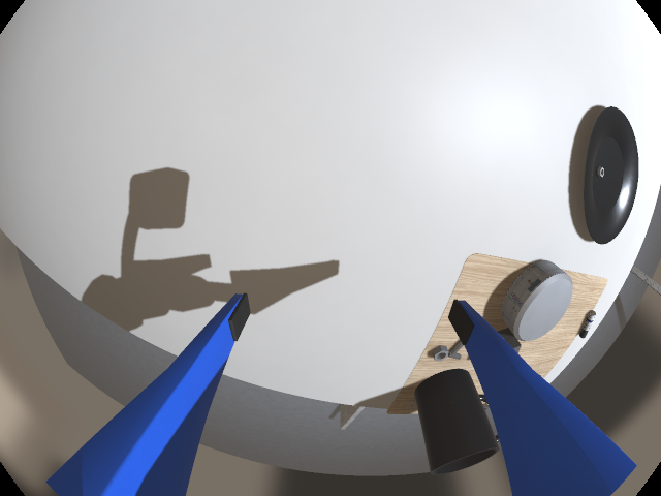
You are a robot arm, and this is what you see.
The camera's distance to the can at x=536, y=301 comes out to 164 millimeters.
The real-world distance between the battery at x=588, y=323 and the can at x=536, y=301 is approximately 230 millimeters.
From the viewpoint of this photo, the hex key at x=454, y=349 is 227 millimeters away.
The camera's distance to pixel x=214, y=134 comes out to 153 millimeters.
Between the plate at x=597, y=198 and the battery at x=588, y=323, the one lying at greater depth is the battery.
The mug at x=453, y=422 lies at roughly 187 millimeters from the camera.
